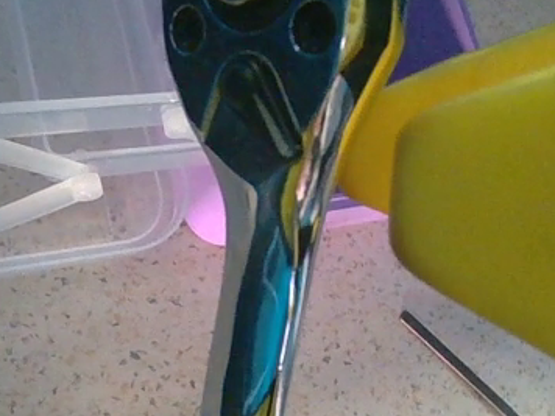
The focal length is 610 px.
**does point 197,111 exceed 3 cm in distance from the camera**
yep

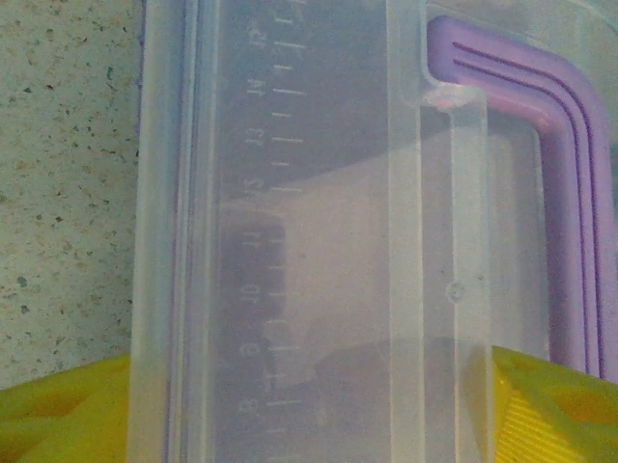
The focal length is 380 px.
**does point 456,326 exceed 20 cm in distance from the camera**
nope

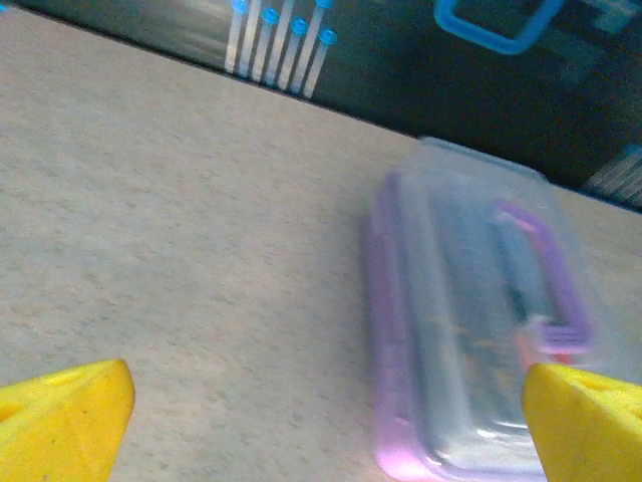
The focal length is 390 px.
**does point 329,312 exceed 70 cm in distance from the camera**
nope

